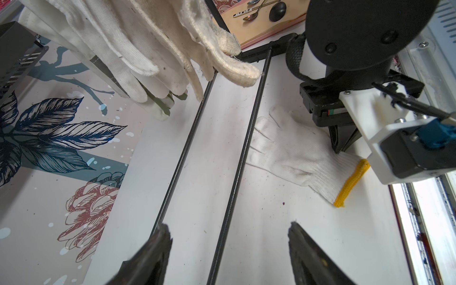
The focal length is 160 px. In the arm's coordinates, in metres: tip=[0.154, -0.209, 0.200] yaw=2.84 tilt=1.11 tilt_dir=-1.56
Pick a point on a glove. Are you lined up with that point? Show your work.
Glove: pixel (290, 149)
Where the gripper would land if lowered straight down: (298, 238)
Gap right in the image ≈ 0.017 m (measured in the arm's xy plane; from this camera angle, the point appears left of the landing spot)
Gap up in the image ≈ 0.129 m
Image right, in the arm's axes = (cos(yaw), sin(yaw)) = (cos(2.84), sin(2.84)) = (-0.955, 0.297)
Image up, in the arm's axes = (-sin(yaw), cos(yaw)) = (-0.297, -0.955)
Move = gap right × image right + gap up × image up = 0.017 × (-0.955, 0.297) + 0.129 × (-0.297, -0.955) = (-0.055, -0.118) m
Target = tip + move = (0.154, -0.209) + (-0.055, -0.118) = (0.099, -0.327) m
Distance to move = √((-0.055)² + (-0.118)²) = 0.130 m
Lined up (within 0.02 m)? 0.130 ≥ 0.02, so no
